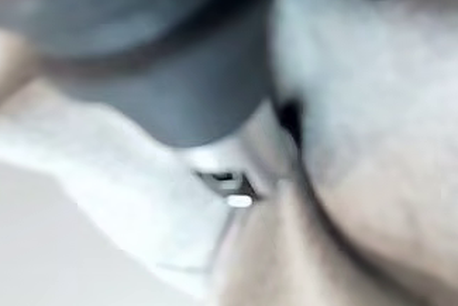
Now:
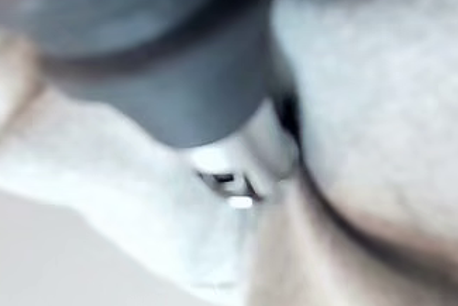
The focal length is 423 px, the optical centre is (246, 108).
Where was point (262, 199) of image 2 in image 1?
moved
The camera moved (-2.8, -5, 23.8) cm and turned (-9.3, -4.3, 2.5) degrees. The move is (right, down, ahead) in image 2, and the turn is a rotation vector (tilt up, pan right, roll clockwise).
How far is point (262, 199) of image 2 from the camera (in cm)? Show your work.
Same point in image 1: it moved, so can't triangulate
Depth ≈ 10.3 cm
